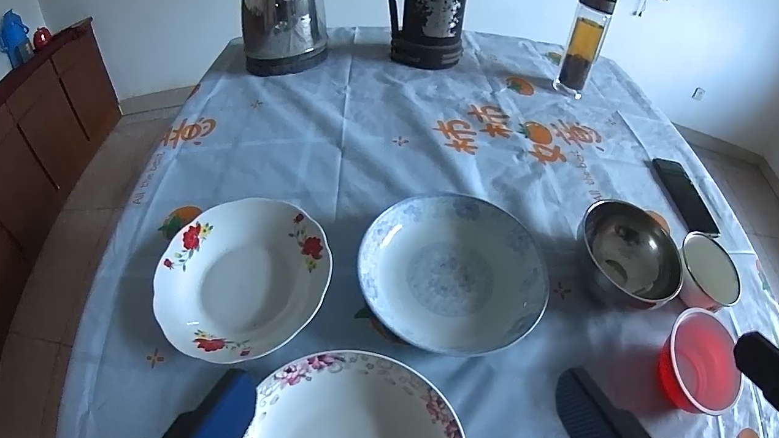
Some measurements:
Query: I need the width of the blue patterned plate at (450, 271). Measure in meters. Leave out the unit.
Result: 0.179
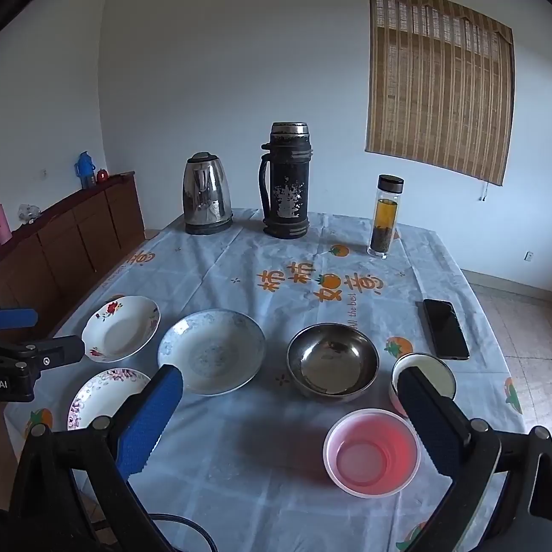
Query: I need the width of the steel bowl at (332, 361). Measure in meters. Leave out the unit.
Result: 0.129
